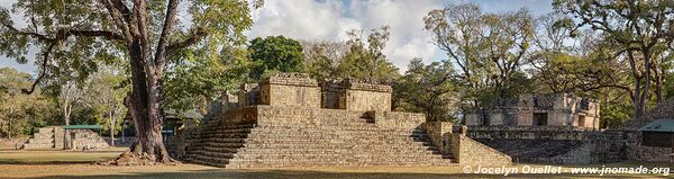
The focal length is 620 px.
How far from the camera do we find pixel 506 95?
37.2 m

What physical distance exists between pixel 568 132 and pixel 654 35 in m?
7.21

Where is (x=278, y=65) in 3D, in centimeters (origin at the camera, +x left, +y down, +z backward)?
(497, -199, -5228)

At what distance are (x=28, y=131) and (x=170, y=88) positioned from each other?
32.1 meters

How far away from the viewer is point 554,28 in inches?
1329

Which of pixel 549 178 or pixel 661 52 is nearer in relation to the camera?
pixel 549 178

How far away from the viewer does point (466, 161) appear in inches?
838

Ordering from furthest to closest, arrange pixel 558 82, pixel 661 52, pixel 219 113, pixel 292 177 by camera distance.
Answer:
pixel 558 82 → pixel 661 52 → pixel 219 113 → pixel 292 177

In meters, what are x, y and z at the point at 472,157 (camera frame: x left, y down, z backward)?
(-4.69, 2.33, -21.47)

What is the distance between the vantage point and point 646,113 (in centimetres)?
2934

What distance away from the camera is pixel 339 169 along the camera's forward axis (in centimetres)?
1731

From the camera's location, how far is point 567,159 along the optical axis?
2430 cm

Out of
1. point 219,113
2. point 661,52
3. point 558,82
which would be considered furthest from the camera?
point 558,82

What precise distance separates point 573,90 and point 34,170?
30.9 m

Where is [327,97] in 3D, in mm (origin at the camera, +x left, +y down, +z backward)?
(396, 326, -25719)

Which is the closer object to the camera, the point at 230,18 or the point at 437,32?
the point at 230,18

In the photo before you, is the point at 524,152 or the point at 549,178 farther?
the point at 524,152

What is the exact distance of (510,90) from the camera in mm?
37312

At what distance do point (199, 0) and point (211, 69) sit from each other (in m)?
2.46

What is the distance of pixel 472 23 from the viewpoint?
125ft

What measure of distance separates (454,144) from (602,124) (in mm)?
24807

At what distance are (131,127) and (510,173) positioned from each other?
1557 inches

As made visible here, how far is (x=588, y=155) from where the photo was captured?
25281 mm
